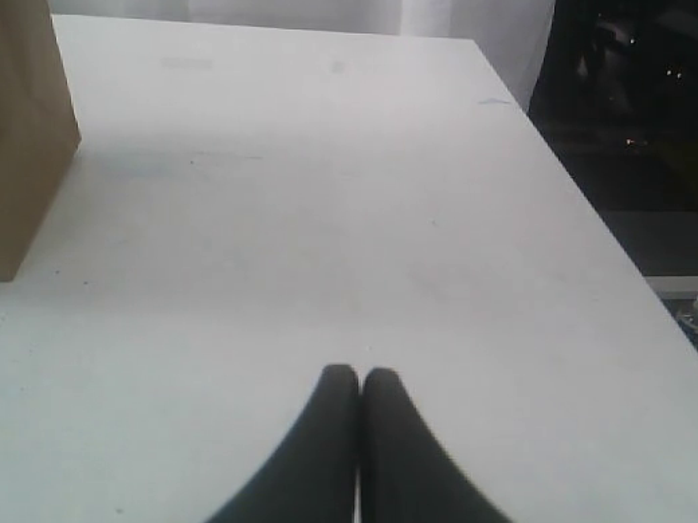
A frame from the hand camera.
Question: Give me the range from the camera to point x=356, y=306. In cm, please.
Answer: 37.1 cm

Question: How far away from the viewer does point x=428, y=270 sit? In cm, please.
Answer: 40.2 cm

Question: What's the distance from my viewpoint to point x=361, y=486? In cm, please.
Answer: 9.9 cm

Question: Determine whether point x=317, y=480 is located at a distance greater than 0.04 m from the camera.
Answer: yep

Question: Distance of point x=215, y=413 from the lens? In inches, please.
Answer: 12.1 in

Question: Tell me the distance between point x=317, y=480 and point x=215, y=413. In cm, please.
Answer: 23.9 cm

